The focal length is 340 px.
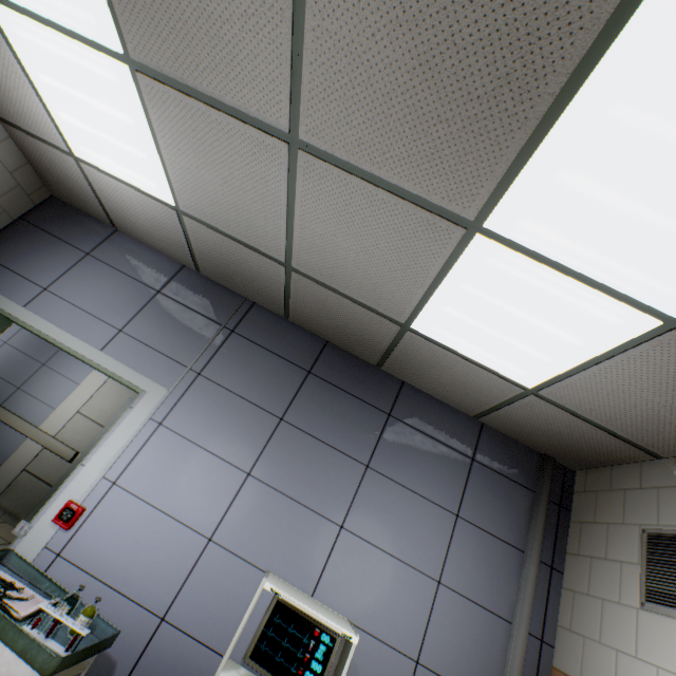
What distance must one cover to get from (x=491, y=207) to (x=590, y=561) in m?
2.70

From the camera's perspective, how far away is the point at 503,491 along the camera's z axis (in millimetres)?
2869

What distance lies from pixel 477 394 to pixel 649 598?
1507 millimetres

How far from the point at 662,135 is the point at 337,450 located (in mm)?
2566

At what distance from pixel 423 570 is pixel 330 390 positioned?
1.54 meters

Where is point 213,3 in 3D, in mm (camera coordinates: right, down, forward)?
(-506, -1362, 1377)

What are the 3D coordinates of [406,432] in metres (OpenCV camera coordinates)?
(0.60, 0.83, 2.97)

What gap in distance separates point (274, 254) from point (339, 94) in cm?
128

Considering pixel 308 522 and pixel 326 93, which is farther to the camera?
pixel 308 522

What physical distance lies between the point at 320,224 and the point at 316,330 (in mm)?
1278

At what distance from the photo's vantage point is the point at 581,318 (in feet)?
5.75

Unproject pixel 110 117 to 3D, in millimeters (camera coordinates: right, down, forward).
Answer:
(-1476, -1428, 2191)

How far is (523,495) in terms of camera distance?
9.45ft

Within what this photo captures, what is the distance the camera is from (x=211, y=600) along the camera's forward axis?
2.25 metres

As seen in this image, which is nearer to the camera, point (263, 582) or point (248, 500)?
point (263, 582)

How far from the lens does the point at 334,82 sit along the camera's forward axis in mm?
1404

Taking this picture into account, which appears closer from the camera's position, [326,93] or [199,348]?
[326,93]

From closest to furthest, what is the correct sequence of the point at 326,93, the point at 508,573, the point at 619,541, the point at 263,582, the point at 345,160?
1. the point at 326,93
2. the point at 345,160
3. the point at 263,582
4. the point at 619,541
5. the point at 508,573

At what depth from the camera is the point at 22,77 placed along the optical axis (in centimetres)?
228

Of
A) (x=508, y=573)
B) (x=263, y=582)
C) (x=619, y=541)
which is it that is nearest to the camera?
(x=263, y=582)

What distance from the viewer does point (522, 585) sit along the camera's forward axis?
8.32 feet

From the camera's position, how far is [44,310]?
117 inches

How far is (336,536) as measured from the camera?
2531 millimetres
